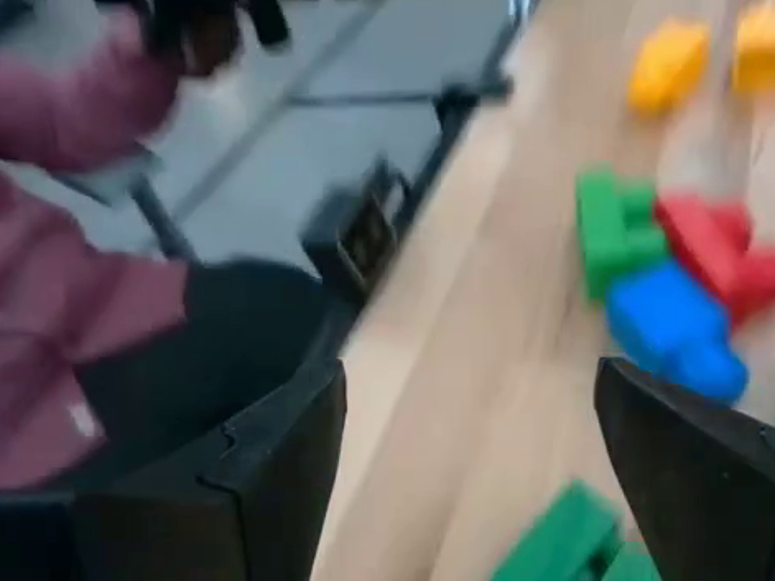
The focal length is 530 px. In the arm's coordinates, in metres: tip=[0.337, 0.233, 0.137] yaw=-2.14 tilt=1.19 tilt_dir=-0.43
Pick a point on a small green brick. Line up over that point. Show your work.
Small green brick: pixel (570, 540)
Going straight down, the gripper lands at: (545, 545)
Offset right in the picture ~ 0.008 m
Offset up in the picture ~ 0.002 m
Picture right, in the arm's axes = (cos(yaw), sin(yaw)) = (cos(-2.14), sin(-2.14)) = (-0.539, -0.842)
Picture up, in the arm's axes = (-sin(yaw), cos(yaw)) = (0.842, -0.539)
Move = offset right * picture right + offset up * picture up = 0.008 * (-0.539, -0.842) + 0.002 * (0.842, -0.539) = (-0.003, -0.008) m
Target = tip + move = (0.337, 0.233) + (-0.003, -0.008) = (0.334, 0.225) m
Length of the move = sqrt((-0.003)**2 + (-0.008)**2) = 0.009 m
Lined up already (within 0.02 m)? 0.009 < 0.02, so yes
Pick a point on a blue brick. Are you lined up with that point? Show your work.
Blue brick: pixel (668, 323)
Going straight down, the gripper lands at: (545, 545)
Offset right in the picture ~ 0.062 m
Offset up in the picture ~ 0.078 m
Picture right, in the arm's axes = (cos(yaw), sin(yaw)) = (cos(-2.14), sin(-2.14)) = (-0.539, -0.842)
Picture up, in the arm's axes = (-sin(yaw), cos(yaw)) = (0.842, -0.539)
Move = offset right * picture right + offset up * picture up = 0.062 * (-0.539, -0.842) + 0.078 * (0.842, -0.539) = (0.032, -0.094) m
Target = tip + move = (0.337, 0.233) + (0.032, -0.094) = (0.369, 0.139) m
Length of the move = sqrt(0.032**2 + (-0.094)**2) = 0.099 m
Lined up (within 0.02 m)? 0.099 >= 0.02, so no
